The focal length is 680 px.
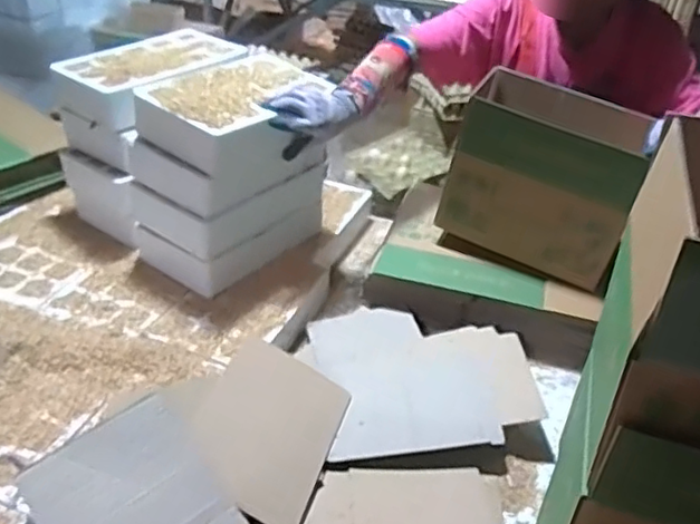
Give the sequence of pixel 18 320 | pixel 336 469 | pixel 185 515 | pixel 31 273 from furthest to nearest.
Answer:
pixel 31 273 > pixel 18 320 > pixel 336 469 > pixel 185 515

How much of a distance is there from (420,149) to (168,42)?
1.100 m

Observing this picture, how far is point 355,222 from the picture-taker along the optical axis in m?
1.440

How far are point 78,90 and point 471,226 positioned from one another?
2.262 feet

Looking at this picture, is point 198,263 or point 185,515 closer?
point 185,515

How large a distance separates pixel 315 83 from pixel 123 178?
0.362 metres

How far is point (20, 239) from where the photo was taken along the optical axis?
4.002 feet

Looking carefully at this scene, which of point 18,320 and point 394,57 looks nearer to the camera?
point 18,320

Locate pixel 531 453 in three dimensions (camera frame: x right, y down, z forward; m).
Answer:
(0.261, 0.274, 0.958)

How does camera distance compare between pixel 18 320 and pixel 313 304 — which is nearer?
pixel 18 320

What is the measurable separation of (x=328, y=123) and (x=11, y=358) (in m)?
0.579

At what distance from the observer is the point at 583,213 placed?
1109mm

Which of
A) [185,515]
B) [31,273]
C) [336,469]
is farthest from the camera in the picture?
[31,273]

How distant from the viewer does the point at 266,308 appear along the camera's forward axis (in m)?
1.086

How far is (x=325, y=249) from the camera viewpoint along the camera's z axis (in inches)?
49.81

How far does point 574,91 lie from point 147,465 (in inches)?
37.07

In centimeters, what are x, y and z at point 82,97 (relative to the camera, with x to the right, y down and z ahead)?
(-43.1, -26.5, 110.4)

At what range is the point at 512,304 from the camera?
1.154 meters

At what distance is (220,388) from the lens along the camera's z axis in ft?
2.924

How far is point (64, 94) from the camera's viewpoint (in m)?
1.129

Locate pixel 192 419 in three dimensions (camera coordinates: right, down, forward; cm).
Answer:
(-19.3, 19.4, 83.8)

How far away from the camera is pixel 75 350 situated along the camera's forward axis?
98.6 cm

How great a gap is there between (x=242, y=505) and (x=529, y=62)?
941mm
